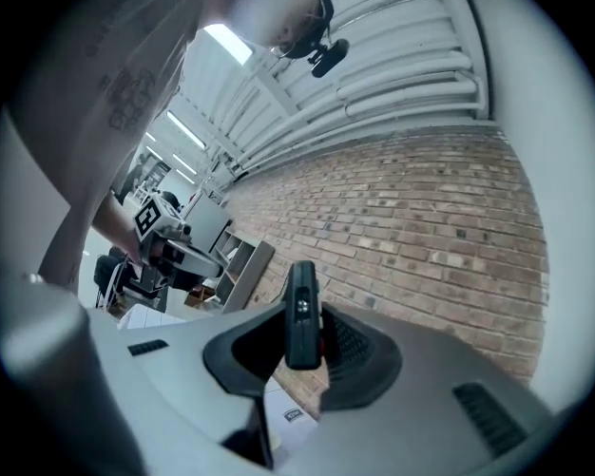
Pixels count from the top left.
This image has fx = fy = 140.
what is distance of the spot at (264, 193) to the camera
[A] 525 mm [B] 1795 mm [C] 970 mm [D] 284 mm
B
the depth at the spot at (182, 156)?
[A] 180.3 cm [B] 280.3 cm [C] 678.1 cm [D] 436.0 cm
D
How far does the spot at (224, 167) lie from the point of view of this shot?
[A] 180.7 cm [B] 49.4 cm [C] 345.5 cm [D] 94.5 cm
C
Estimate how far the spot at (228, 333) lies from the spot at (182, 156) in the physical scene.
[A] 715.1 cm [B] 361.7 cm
A
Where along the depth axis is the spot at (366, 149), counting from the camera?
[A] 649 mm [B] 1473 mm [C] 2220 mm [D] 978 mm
D
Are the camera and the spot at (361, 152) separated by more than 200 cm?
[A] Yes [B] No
B
